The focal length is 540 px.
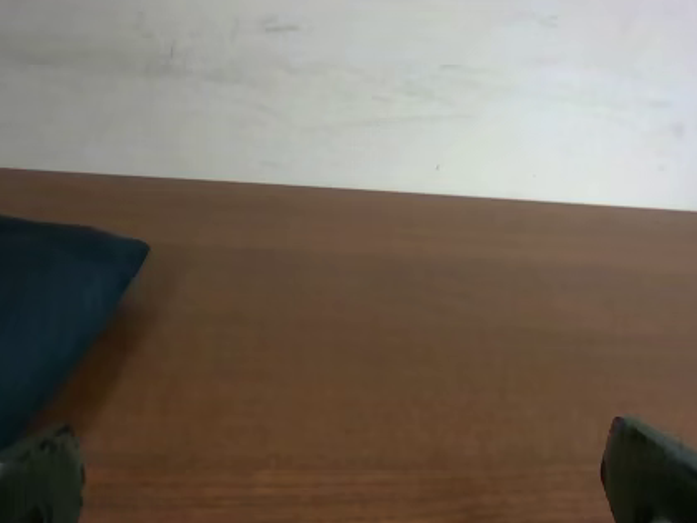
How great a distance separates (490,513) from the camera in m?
0.278

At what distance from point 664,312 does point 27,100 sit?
653 mm

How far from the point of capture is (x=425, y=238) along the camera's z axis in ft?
1.769

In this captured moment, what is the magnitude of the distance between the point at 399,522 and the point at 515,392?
131mm

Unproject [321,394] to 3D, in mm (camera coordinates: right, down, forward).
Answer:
(-17, 84, 342)

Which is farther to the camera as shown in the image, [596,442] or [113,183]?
[113,183]

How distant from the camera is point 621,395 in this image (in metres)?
0.364

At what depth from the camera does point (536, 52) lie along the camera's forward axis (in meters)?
0.558

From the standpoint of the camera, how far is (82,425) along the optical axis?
0.999ft

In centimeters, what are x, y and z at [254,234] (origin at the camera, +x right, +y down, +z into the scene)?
(-9.0, -2.5, 51.7)

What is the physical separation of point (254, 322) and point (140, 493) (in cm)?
15.2

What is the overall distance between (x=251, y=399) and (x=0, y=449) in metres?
0.132

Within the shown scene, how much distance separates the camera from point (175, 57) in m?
0.545

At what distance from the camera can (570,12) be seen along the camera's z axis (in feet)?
1.768

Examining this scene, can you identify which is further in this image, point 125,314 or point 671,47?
point 671,47

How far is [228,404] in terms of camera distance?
12.94 inches

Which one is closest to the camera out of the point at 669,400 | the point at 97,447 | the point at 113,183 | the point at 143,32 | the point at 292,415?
the point at 97,447

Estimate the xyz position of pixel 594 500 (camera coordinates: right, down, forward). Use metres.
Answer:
(0.133, 0.129, 0.290)

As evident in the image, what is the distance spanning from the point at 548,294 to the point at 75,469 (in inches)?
17.15

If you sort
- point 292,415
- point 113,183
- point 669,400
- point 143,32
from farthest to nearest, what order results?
point 113,183 > point 143,32 > point 669,400 > point 292,415

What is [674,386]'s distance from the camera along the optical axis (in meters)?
0.377

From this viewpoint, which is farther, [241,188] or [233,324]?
[241,188]

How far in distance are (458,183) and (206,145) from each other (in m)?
0.291
